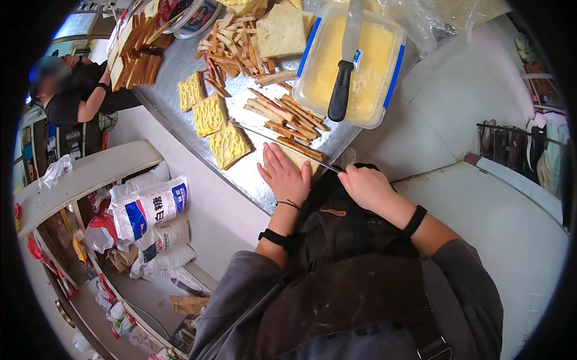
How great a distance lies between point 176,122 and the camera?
49.1 centimetres

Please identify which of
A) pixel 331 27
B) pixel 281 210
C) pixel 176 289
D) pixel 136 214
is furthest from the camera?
pixel 176 289

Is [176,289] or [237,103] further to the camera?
[176,289]

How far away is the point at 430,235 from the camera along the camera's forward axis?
0.254 metres

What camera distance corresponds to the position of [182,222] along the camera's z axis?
64.76 inches

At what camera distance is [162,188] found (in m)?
1.279

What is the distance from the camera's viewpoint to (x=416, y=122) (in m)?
0.981

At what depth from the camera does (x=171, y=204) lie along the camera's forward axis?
1.366m

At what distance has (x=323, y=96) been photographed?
1.007 feet

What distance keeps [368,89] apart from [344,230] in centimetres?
27.4

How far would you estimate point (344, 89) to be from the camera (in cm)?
28.6

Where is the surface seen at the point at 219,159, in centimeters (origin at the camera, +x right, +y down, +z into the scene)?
(-20.0, -7.1, 47.3)

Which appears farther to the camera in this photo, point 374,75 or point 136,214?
point 136,214

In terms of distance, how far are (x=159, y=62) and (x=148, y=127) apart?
1.579 meters

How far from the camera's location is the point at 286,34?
0.293 meters

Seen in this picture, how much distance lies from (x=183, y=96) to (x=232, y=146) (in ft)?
0.782

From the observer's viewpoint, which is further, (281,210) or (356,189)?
(281,210)

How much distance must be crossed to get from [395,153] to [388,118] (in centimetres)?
24.8

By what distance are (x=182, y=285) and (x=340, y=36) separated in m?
2.818

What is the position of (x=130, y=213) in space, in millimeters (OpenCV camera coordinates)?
(-1197, 206, 949)

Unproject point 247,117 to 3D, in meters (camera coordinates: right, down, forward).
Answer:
(-0.121, -0.179, 0.450)

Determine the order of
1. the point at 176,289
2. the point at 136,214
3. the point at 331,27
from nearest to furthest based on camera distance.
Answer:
the point at 331,27 < the point at 136,214 < the point at 176,289

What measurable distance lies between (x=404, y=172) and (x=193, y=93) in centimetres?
128.3
